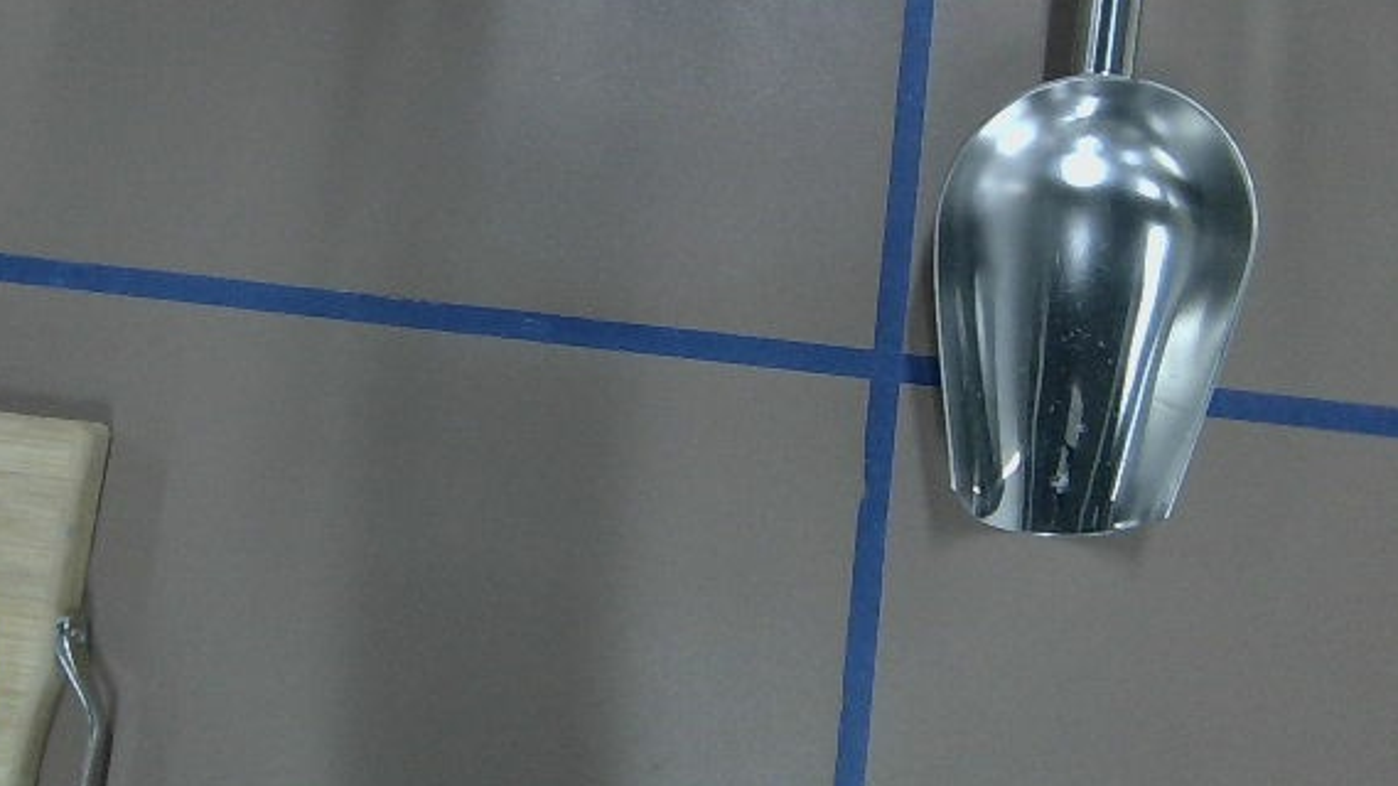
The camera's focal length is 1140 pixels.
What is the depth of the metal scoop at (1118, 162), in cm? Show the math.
Physical span ≈ 8.1 cm
Edge pixels: (982, 132), (1250, 192)
Apparent span = √((1250 - 982)² + (192 - 132)²) = 275 px
Depth = focal length × physical span / apparent span = 1140 × 8.1 / 275 = 33.6 cm
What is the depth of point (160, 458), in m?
0.39
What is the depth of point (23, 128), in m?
0.41
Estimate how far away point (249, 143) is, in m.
0.40
